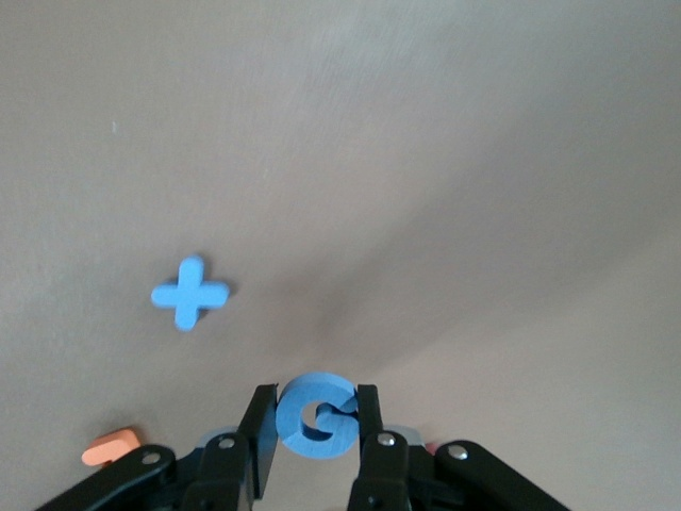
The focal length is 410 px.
How far away from the viewer does the point at (x=104, y=48) sit (millimeters)? Answer in JSON. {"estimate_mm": 156}
Could you estimate how far the point at (x=608, y=365) is from the camera (millimeters)? Answer in JSON. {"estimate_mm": 215}
depth check: the point at (x=529, y=381) vs the blue cross-shaped letter seen at (x=189, y=293), which is farther
Answer in JSON. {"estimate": "point at (x=529, y=381)"}
For this image, determine the depth of the point at (x=484, y=223). Answer in millimeters. Answer in JSON. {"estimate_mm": 191}
So is the point at (x=395, y=99) further from the camera than 80 mm, would you say? Answer in JSON. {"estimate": true}
Could you estimate how far the point at (x=208, y=359) is from the camera (millimeters)? Answer in JSON. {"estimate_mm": 184}
